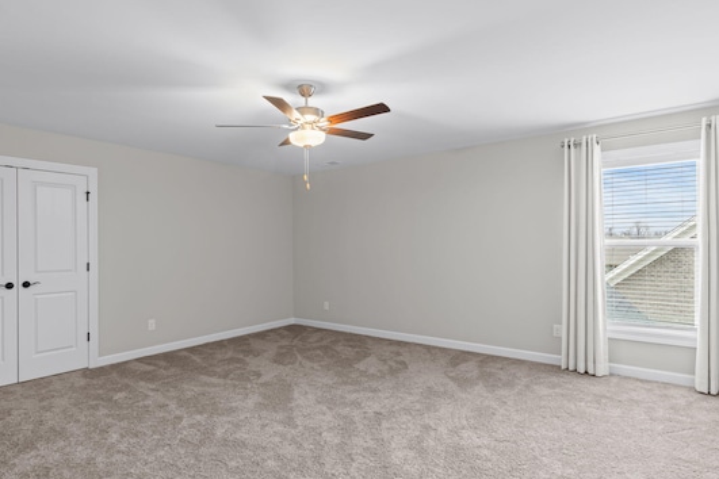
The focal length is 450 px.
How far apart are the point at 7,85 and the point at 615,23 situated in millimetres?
3953

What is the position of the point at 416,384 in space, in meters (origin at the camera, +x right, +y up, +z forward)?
(0.52, -1.34, 4.17)

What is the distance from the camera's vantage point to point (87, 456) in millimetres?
2683

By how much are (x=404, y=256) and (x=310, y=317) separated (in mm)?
1930

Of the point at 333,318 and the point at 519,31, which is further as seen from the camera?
the point at 333,318

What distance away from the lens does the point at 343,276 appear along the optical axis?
6.58 meters

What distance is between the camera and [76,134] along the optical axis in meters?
4.44

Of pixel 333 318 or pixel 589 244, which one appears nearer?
pixel 589 244

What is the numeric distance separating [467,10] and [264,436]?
9.39 feet

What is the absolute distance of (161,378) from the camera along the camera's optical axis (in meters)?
4.29

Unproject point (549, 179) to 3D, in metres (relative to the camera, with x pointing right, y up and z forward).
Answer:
(2.02, 0.65, 4.88)

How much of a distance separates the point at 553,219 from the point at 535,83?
6.37 feet

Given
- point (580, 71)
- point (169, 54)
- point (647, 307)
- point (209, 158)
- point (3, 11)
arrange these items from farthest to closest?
point (209, 158), point (647, 307), point (580, 71), point (169, 54), point (3, 11)

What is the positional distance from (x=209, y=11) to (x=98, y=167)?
10.9 feet

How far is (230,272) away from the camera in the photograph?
6.18m

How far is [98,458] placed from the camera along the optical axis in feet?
8.75

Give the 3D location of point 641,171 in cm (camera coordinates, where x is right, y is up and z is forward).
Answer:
(274, 67, 451)

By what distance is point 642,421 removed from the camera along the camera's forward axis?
3371 millimetres

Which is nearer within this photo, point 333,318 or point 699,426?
point 699,426

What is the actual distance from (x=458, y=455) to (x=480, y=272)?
286 cm

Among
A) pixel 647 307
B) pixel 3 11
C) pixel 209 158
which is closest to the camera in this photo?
pixel 3 11

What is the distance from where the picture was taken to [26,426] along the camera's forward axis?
3.10m

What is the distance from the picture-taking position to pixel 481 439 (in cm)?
304
